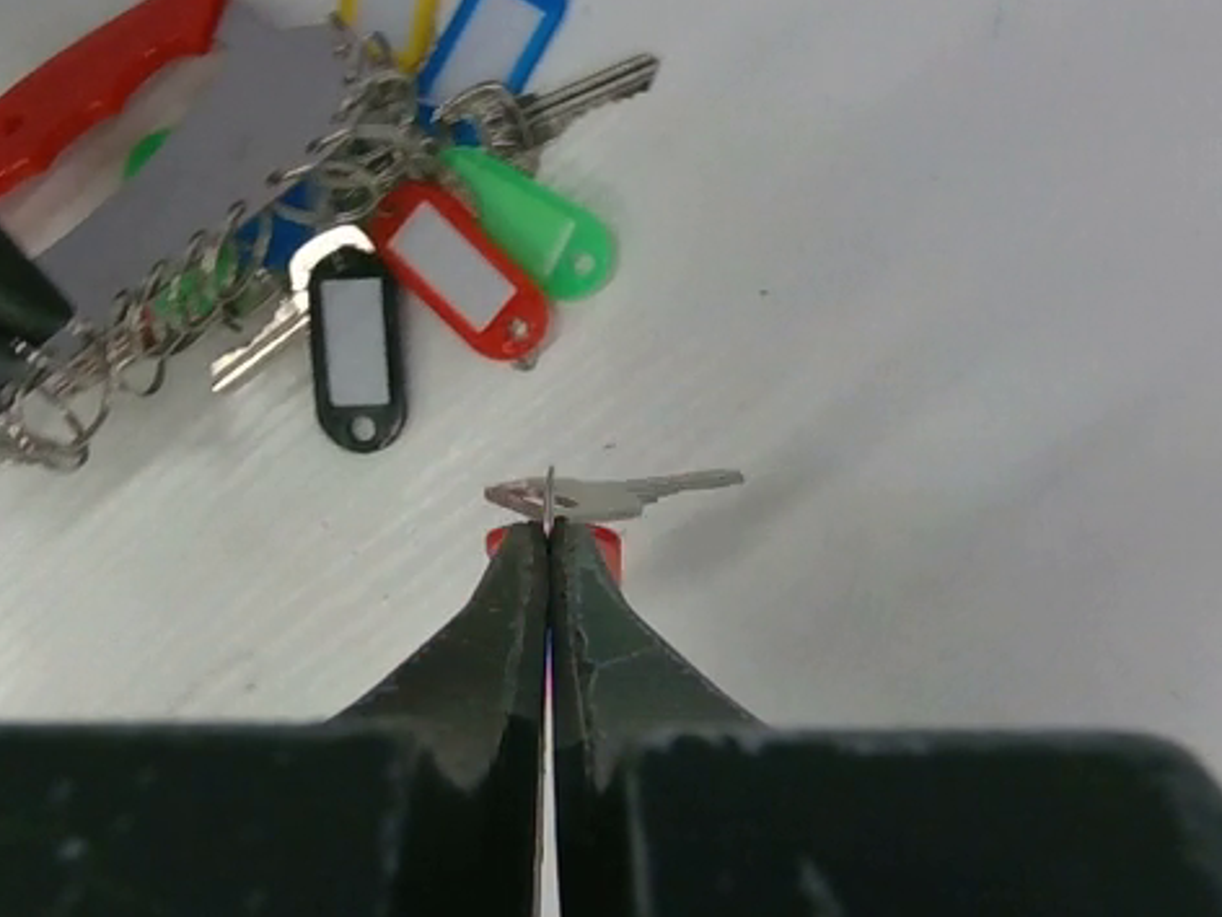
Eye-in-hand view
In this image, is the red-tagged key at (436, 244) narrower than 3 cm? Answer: yes
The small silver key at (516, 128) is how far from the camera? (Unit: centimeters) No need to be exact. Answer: 23
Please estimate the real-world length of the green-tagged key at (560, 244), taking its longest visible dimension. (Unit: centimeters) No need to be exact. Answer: 4
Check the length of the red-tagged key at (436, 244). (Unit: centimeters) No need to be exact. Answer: 5
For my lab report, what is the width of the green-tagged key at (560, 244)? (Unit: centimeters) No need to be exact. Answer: 2
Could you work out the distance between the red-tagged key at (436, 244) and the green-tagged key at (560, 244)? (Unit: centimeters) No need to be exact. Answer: 3
